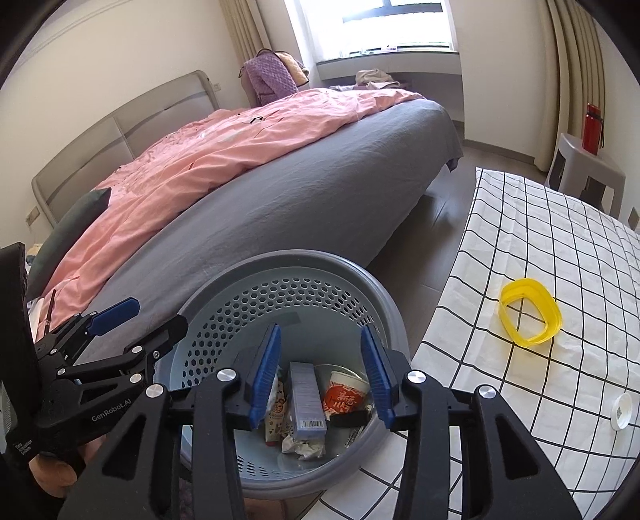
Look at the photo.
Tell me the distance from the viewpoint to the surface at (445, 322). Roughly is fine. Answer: Approximately 20 cm.
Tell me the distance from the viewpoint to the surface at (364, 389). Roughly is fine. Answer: Approximately 35 cm.
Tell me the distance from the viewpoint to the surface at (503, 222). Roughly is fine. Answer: Approximately 26 cm.
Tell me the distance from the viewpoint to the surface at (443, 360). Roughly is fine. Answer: Approximately 18 cm.
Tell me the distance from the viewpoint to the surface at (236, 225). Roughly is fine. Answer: Approximately 36 cm.
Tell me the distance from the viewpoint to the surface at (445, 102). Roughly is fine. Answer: Approximately 162 cm.
